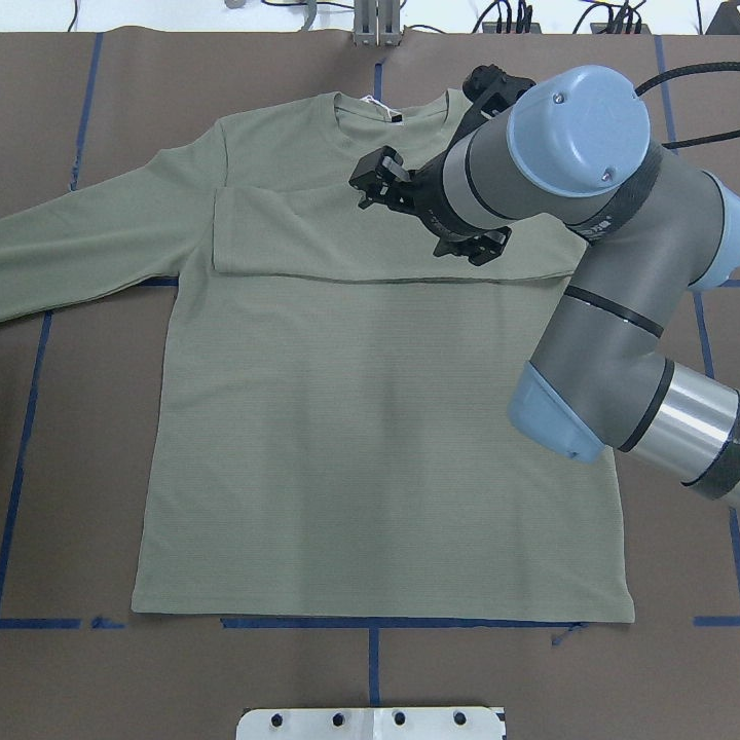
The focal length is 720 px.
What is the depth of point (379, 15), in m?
0.982
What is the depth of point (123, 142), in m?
0.969
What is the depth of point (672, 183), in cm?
47.1
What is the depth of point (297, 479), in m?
0.810
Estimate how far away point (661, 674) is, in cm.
74.0
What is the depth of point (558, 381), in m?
0.499
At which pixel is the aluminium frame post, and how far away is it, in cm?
(376, 23), 99.2 cm
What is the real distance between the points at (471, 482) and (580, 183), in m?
0.443
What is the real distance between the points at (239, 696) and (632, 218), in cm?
59.3
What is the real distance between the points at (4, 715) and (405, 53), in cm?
94.4
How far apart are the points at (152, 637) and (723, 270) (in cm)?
64.4
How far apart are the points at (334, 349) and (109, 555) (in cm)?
33.5
